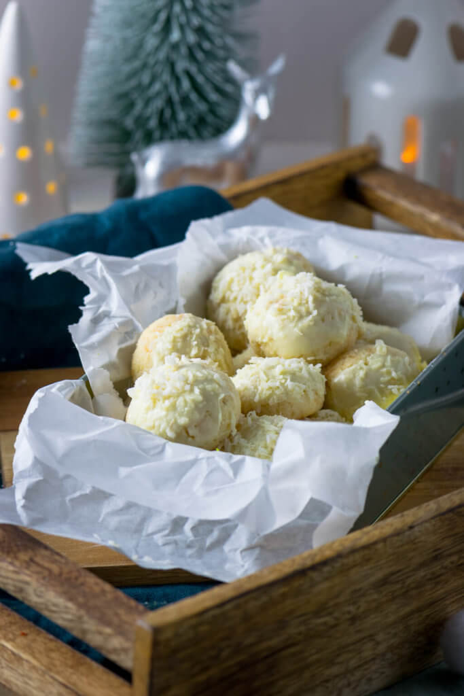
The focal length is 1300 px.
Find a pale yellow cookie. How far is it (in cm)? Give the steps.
Pixel: (185, 403)
Endpoints: (127, 392), (238, 411)
Size in pixels = sqrt((238 - 127)^2 + (411 - 392)^2) = 113 px
Physical size ≈ 4.1 cm
Distance from the camera = focal length * physical size / size in pixels = 1300 * 4.1 / 113 = 47.2 cm
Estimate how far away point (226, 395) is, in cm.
47.2
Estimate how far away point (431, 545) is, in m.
0.450
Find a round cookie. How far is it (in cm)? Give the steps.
Pixel: (303, 319)
Endpoints: (244, 320), (361, 317)
Size in pixels = sqrt((361 - 244)^2 + (320 - 317)^2) = 117 px
Physical size ≈ 4.6 cm
Distance from the camera = focal length * physical size / size in pixels = 1300 * 4.6 / 117 = 51.1 cm
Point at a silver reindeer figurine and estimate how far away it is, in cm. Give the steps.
Pixel: (212, 150)
Endpoints: (136, 198), (284, 64)
Size in pixels = sqrt((284 - 136)^2 + (198 - 64)^2) = 200 px
Physical size ≈ 12.7 cm
Distance from the camera = focal length * physical size / size in pixels = 1300 * 12.7 / 200 = 82.5 cm
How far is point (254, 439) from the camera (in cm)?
47.9
